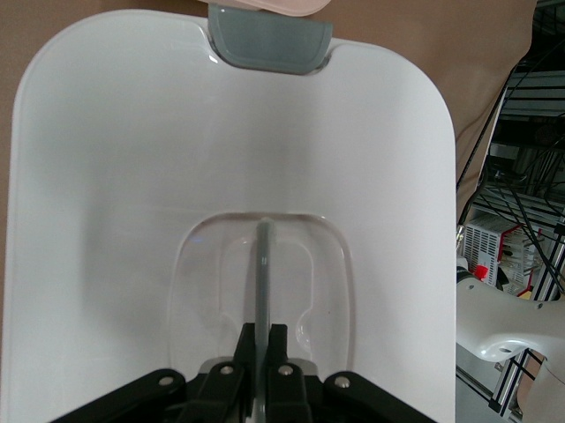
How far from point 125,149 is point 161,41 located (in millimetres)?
55

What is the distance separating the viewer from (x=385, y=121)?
0.638 feet

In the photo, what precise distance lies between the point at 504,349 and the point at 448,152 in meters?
0.429

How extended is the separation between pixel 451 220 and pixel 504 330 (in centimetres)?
37.0

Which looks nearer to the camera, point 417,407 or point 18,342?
point 18,342

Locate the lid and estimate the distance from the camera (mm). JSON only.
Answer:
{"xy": [132, 175], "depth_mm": 170}

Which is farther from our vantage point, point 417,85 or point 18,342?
point 417,85

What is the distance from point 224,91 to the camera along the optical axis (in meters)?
0.175

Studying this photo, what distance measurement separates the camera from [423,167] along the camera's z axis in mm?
201

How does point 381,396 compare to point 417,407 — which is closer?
point 381,396

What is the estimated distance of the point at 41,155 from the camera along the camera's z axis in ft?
0.510

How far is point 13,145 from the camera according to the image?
151 mm

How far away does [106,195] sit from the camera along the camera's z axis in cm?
16.8

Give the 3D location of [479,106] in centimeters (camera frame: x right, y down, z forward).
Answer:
(35.2, -19.8, 61.4)

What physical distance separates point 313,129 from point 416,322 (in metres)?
0.130

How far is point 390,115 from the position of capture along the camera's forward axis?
194 millimetres

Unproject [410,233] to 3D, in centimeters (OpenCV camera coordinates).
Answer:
(7.5, 1.1, 20.5)

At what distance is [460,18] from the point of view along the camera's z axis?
508mm
